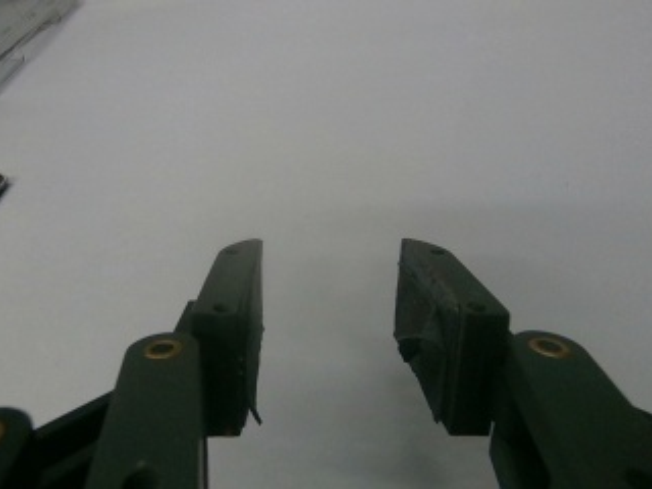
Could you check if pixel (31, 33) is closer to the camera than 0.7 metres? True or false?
True.
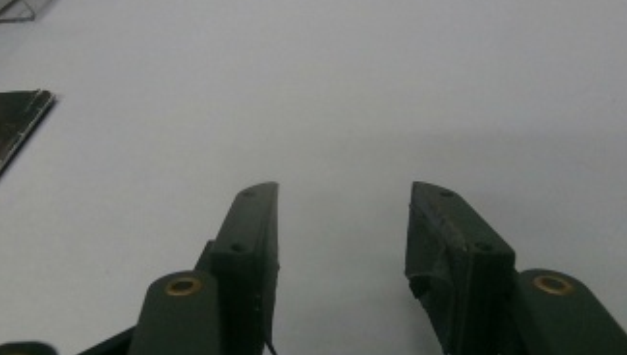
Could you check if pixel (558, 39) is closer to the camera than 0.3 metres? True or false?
True.
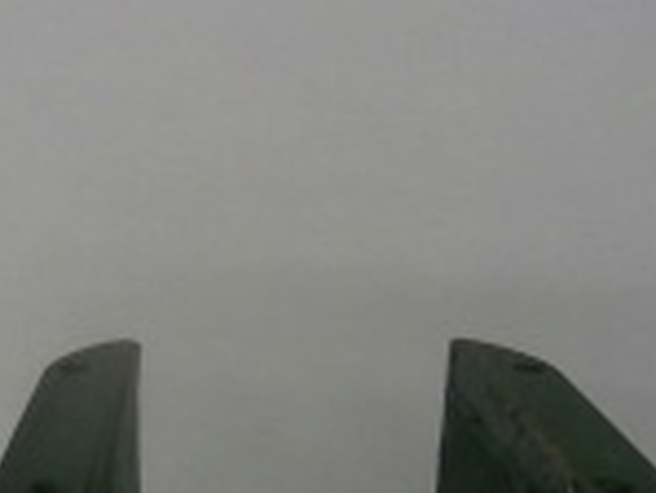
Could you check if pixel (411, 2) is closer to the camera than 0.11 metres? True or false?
False.
